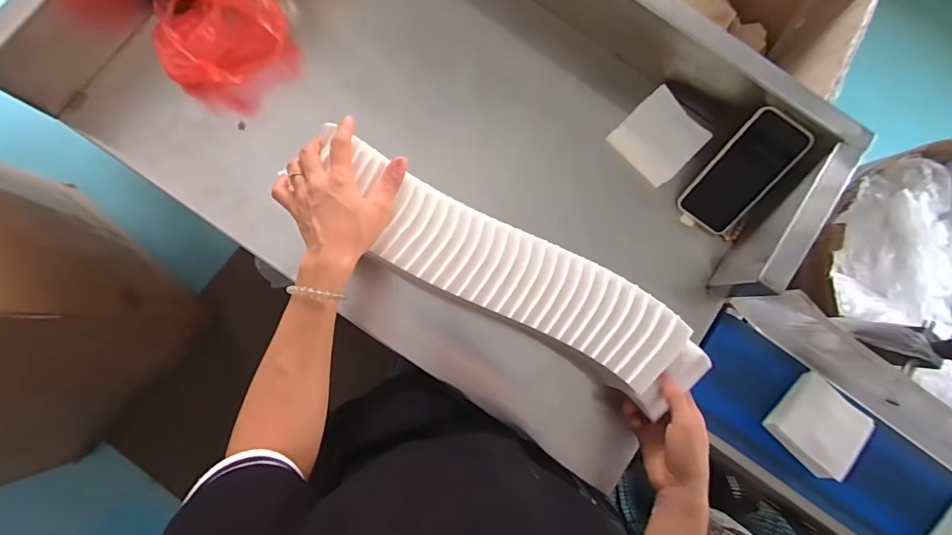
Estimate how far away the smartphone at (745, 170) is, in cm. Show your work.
Opposite edges: (789, 118), (686, 224)
Physical size across the line of sight ≈ 18.9 cm
Size in pixels = √((789 - 686)² + (224 - 118)²) = 148 px
Focal length ≈ 450 px
Depth = focal length × physical size / size in pixels = 450 × 18.9 / 148 = 57.5 cm
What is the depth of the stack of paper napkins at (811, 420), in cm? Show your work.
Opposite edges: (781, 398), (857, 460)
Physical size across the line of sight ≈ 12.1 cm
Size in pixels = √((857 - 781)² + (460 - 398)²) = 98 px
Depth = focal length × physical size / size in pixels = 450 × 12.1 / 98 = 55.6 cm
